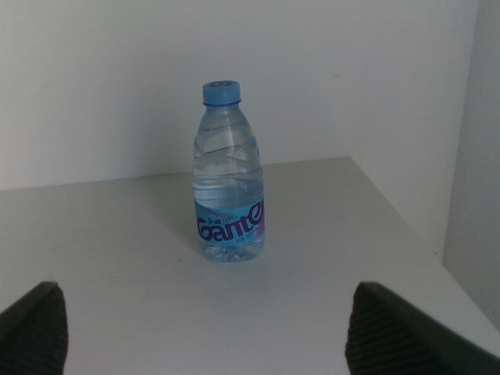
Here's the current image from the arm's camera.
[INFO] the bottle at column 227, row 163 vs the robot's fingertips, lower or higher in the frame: higher
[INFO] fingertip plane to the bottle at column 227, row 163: 28.4 cm
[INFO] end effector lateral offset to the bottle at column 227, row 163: right: 2.9 cm
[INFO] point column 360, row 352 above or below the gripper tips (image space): below
